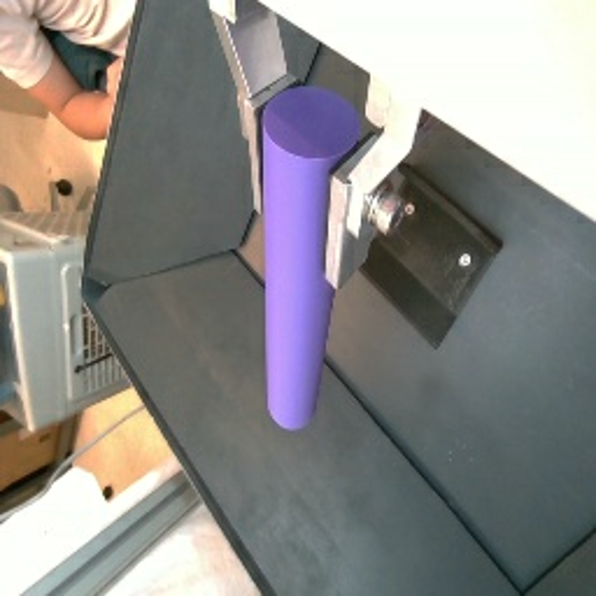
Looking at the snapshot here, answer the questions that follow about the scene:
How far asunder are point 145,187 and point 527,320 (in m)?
0.495

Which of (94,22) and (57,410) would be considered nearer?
(94,22)

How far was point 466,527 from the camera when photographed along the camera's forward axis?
442mm

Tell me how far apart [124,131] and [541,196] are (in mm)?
496

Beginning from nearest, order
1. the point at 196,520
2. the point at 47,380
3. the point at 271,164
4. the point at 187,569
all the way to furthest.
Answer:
the point at 271,164
the point at 187,569
the point at 196,520
the point at 47,380

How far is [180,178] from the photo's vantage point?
0.514 m

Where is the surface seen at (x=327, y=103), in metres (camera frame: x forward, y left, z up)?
(0.122, -0.012, 0.049)

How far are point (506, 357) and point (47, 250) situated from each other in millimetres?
882

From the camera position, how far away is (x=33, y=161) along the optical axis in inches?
89.75

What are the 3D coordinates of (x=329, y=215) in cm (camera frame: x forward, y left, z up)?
(12.0, -1.3, 2.0)

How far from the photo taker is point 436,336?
15.87 inches

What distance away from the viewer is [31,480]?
2.338 meters

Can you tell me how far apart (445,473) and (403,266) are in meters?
0.201

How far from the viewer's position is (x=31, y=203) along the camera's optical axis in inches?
92.87

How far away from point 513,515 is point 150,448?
1925 millimetres

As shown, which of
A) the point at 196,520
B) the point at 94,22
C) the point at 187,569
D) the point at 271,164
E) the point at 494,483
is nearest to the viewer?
the point at 271,164

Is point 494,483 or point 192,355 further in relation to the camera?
point 192,355

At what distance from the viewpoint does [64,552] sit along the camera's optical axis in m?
0.427

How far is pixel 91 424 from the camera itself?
2.265 m

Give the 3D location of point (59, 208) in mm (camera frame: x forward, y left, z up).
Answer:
(2091, 1348, 390)

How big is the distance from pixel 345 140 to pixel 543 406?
0.391m

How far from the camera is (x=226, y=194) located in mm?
531
